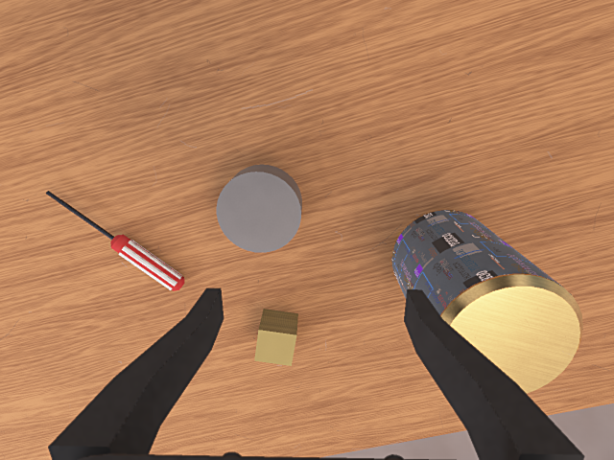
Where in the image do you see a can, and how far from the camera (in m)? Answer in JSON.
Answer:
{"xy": [490, 295], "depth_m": 0.173}

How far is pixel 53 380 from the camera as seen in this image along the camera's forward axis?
0.335 m

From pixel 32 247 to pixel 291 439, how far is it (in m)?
0.280

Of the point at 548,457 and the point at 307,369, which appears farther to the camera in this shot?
the point at 307,369

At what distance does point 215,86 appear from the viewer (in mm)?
246

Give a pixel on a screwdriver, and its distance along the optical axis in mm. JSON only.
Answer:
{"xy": [135, 254], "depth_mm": 276}

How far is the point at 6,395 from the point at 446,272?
1.315 feet

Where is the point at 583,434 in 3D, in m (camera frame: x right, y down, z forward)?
(0.415, 0.307, 0.558)

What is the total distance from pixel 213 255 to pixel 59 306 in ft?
0.459

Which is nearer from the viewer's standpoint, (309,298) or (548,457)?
(548,457)

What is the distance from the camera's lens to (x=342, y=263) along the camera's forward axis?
0.290 meters

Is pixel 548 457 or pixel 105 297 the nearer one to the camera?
pixel 548 457

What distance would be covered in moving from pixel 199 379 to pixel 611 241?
0.353 meters

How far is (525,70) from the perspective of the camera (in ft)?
0.787

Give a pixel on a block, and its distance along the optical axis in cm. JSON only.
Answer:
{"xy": [276, 337], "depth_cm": 28.0}

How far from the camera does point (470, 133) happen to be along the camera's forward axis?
0.834 feet

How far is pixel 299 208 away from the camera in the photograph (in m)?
0.248

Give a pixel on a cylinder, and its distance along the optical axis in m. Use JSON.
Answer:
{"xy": [260, 209], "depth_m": 0.249}

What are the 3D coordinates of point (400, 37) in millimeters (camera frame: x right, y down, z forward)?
(59, -121, 235)

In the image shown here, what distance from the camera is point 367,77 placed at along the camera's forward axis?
243 millimetres

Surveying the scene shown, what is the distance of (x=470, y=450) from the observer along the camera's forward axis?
58.2 centimetres
